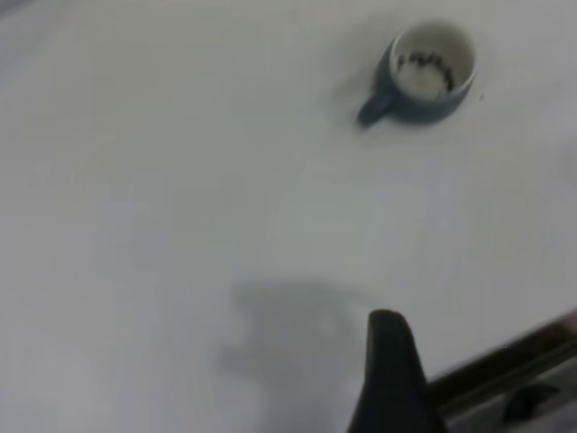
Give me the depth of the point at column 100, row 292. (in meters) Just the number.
0.43
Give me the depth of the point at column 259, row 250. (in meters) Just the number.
0.43
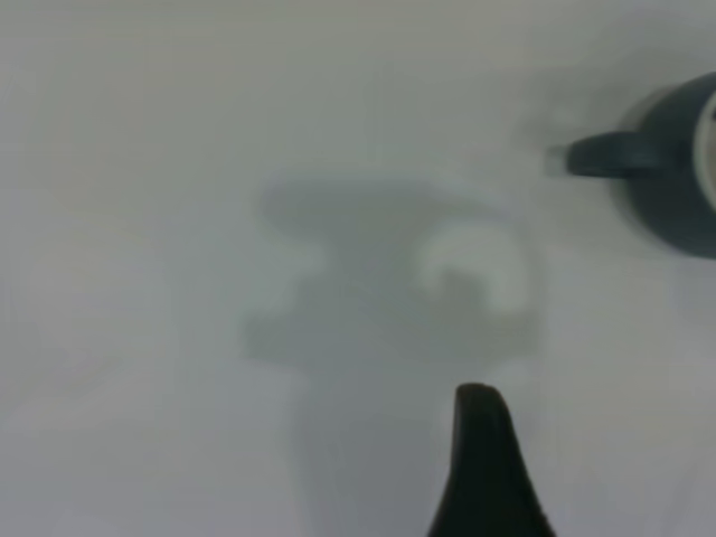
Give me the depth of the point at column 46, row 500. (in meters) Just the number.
0.39
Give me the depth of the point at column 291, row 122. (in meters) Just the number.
0.38
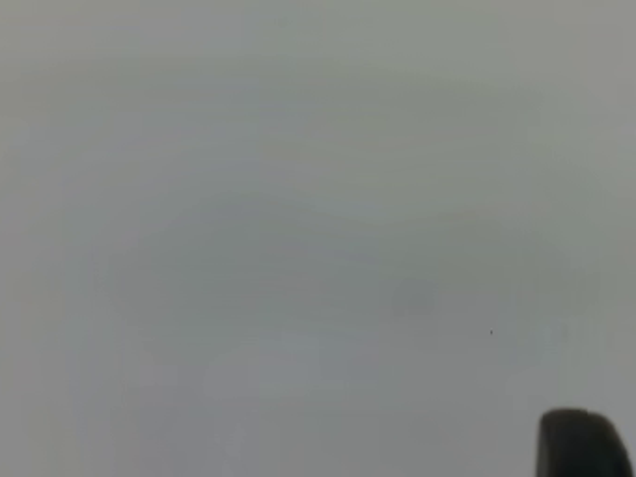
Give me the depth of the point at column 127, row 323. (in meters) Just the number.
0.50
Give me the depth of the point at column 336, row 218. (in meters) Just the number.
0.52
